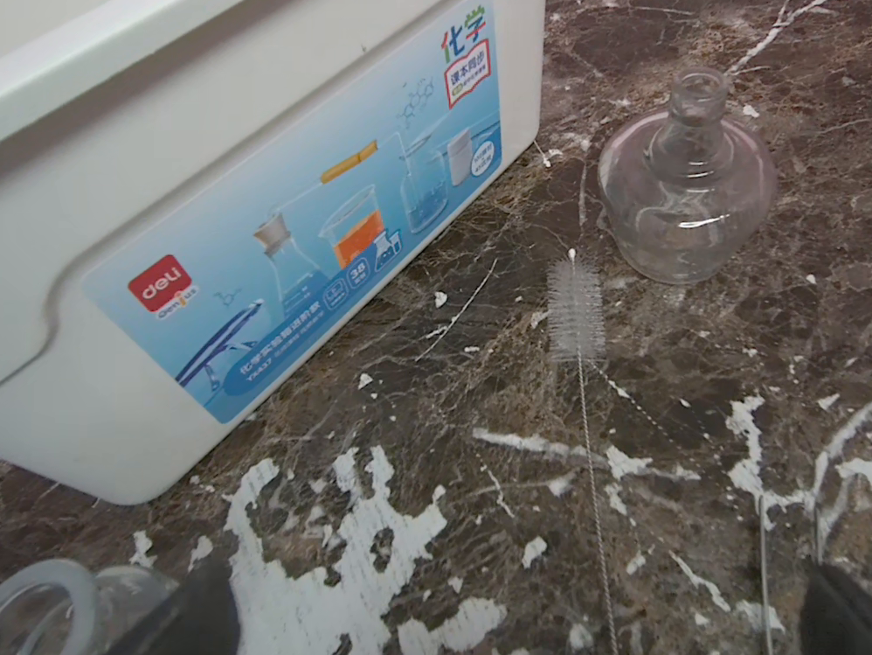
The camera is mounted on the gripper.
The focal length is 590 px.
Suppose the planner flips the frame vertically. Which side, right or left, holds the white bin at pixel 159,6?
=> left
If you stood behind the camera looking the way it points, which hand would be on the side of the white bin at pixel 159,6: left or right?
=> left
